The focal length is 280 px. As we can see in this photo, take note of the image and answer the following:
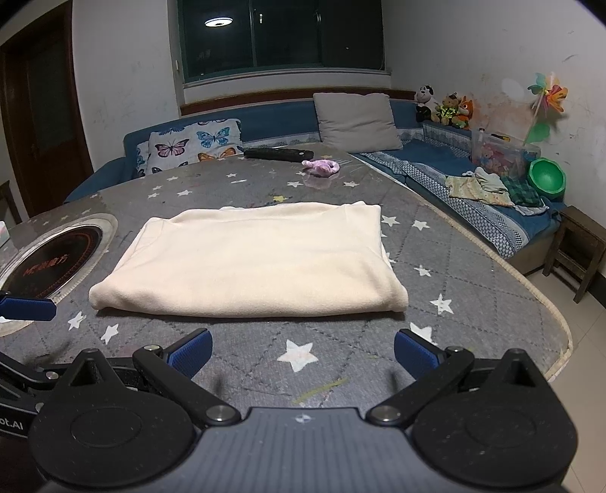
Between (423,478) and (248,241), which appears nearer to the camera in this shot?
(423,478)

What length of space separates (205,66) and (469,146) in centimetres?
224.6

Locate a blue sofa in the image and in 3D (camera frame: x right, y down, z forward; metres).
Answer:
[427, 159], at (0.770, -0.638, 1.539)

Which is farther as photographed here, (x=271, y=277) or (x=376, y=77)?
(x=376, y=77)

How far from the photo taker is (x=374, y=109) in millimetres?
1745

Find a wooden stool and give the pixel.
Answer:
(579, 246)

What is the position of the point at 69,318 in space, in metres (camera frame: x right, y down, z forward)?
(-0.235, 0.056, 0.208)

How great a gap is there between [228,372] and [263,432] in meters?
0.131

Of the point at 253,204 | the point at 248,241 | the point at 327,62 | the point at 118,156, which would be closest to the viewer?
the point at 248,241

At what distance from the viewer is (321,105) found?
1698 millimetres

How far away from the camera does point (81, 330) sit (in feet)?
0.645

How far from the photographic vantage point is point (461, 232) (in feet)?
0.958

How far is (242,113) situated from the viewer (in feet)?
5.329

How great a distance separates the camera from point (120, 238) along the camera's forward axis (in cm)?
33.4

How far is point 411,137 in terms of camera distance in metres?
1.919

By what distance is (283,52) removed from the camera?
2.102 m

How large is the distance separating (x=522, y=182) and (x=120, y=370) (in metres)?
1.588

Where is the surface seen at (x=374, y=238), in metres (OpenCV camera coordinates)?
(0.062, -0.021, 0.241)

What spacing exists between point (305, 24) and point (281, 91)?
917 mm
